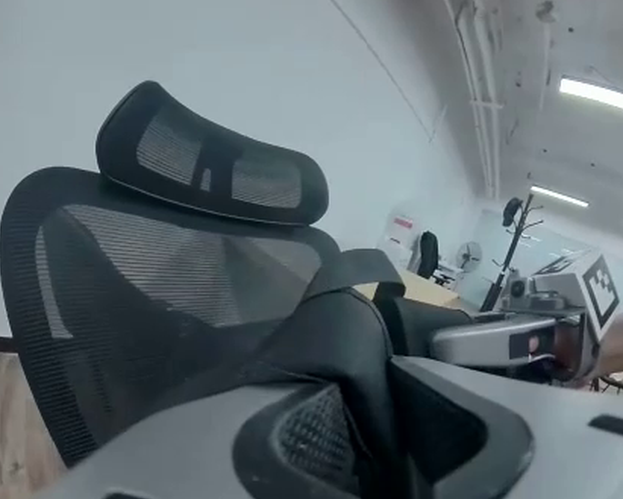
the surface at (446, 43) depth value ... 1.68 meters.
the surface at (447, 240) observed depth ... 3.86 meters.
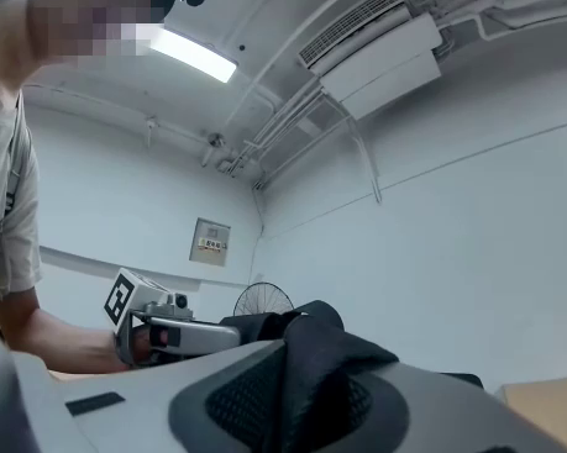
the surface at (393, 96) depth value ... 1.30 meters.
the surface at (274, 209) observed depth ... 2.65 meters.
